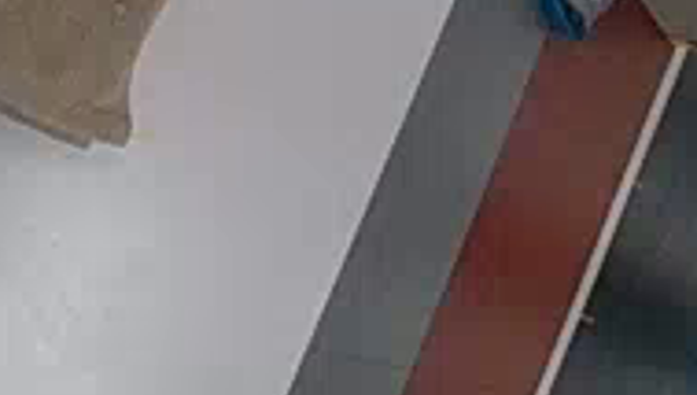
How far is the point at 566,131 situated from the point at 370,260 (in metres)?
0.904

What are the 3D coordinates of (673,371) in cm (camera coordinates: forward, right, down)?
(397.6, 148.2, 79.7)

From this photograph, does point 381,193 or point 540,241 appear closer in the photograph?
point 381,193

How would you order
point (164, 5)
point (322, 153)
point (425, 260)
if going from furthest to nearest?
point (425, 260) > point (322, 153) > point (164, 5)

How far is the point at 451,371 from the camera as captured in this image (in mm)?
2408

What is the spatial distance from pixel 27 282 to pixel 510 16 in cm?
191.9

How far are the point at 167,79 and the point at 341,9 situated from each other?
0.126 metres

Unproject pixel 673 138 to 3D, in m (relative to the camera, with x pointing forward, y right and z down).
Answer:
(3.198, 1.210, -0.228)

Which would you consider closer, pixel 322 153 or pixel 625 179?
pixel 322 153

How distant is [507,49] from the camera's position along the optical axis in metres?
2.147

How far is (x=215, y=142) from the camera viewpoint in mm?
423

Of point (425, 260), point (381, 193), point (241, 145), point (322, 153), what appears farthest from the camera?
point (425, 260)

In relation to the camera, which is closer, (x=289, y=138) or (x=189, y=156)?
(x=189, y=156)

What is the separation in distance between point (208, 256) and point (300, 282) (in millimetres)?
84

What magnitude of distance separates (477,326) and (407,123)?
0.809 metres

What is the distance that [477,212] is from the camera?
7.449 ft

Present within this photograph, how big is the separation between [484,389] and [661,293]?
4.328 ft

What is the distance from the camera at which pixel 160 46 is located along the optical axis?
1.241 ft

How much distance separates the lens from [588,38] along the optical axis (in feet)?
8.097

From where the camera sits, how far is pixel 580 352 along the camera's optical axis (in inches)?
122.25

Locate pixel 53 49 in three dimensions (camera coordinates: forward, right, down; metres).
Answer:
(0.327, -0.126, -0.063)

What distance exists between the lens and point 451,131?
2.064 metres

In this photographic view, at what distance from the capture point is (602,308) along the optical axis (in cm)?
312.9
